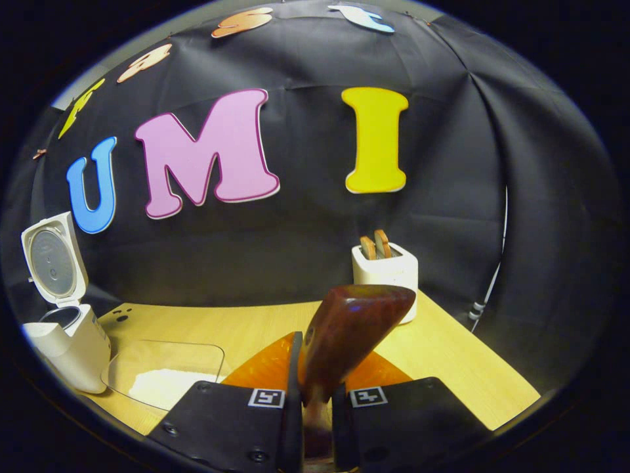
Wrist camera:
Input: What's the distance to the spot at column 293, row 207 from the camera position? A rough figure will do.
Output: The camera is 47 cm from the spot at column 293, row 207.
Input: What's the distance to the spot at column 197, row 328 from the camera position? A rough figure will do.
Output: The camera is 46 cm from the spot at column 197, row 328.
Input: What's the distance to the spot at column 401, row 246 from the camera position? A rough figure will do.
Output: The camera is 54 cm from the spot at column 401, row 246.
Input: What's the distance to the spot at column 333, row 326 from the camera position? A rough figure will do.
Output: The camera is 6 cm from the spot at column 333, row 326.
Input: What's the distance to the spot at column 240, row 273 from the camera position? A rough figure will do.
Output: The camera is 54 cm from the spot at column 240, row 273.
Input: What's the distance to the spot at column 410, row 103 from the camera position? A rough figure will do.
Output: The camera is 38 cm from the spot at column 410, row 103.
